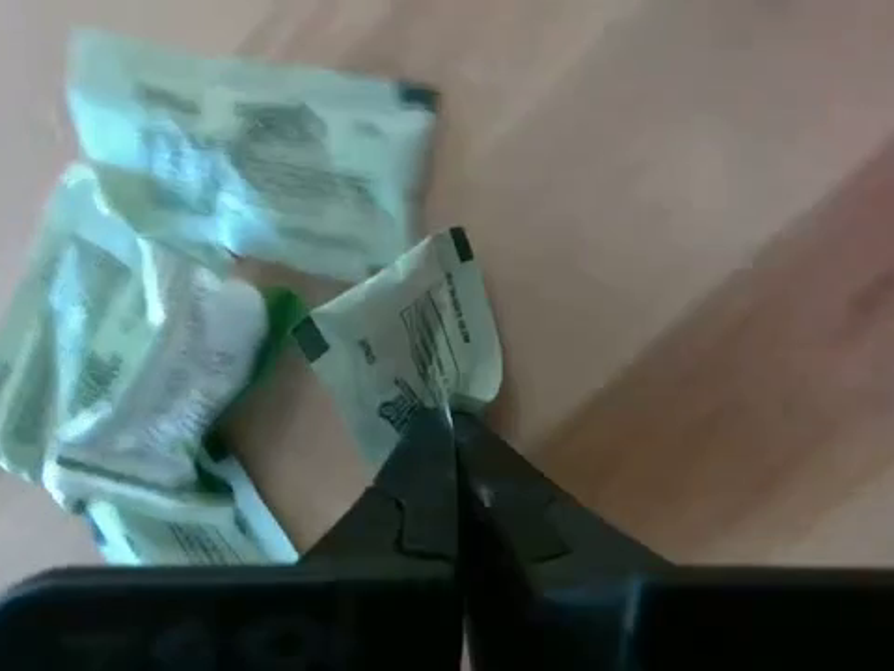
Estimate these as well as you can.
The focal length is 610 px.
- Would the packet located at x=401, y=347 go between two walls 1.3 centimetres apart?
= No.
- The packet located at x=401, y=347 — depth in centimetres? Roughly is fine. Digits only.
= 11
